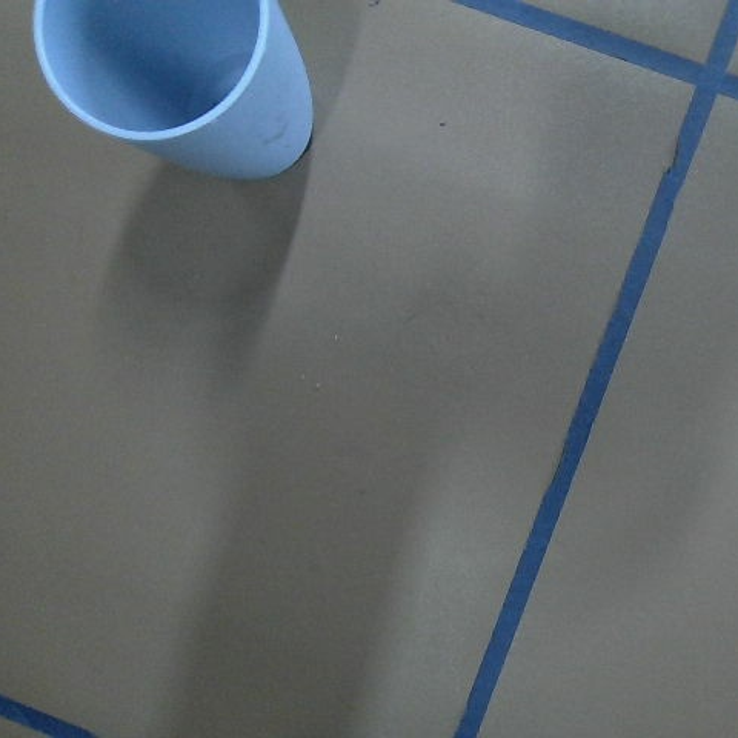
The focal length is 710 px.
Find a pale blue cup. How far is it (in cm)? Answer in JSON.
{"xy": [199, 83], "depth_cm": 32.4}
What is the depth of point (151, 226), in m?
0.337
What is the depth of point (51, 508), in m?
0.341
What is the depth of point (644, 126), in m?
0.326
